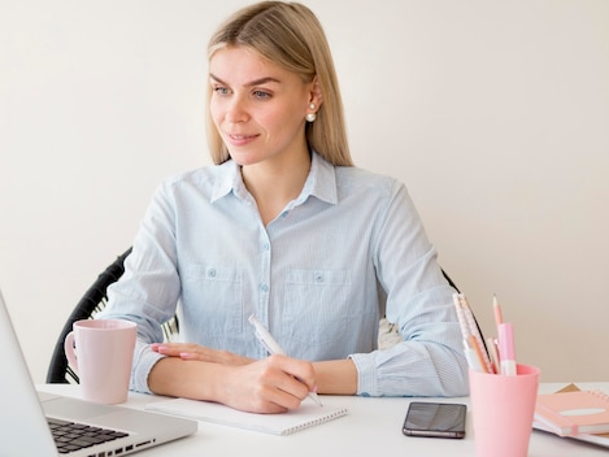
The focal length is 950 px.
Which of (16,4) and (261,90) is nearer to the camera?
(261,90)

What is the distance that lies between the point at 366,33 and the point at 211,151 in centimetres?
47

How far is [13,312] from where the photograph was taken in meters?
2.36

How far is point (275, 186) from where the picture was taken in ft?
6.02

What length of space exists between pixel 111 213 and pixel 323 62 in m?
0.74

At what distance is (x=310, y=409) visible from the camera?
1262mm

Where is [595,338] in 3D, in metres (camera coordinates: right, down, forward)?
(0.64, 0.24, 2.14)

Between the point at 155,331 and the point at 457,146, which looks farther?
the point at 457,146

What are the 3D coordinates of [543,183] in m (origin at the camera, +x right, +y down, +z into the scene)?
(0.52, -0.10, 2.09)

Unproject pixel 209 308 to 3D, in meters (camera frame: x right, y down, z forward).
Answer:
(-0.18, 0.15, 1.79)

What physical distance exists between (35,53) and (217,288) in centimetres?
88

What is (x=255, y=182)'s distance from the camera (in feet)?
6.03

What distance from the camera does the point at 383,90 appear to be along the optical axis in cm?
211

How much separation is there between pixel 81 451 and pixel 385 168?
126 centimetres

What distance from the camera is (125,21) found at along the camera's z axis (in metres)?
2.23

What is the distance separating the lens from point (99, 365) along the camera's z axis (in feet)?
4.21

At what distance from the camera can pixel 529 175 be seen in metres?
2.10

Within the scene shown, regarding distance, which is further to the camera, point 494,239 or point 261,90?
point 494,239

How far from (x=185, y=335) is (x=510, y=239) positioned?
2.48 ft

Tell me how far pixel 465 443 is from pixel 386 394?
1.02 ft

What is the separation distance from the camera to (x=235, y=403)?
1.26m
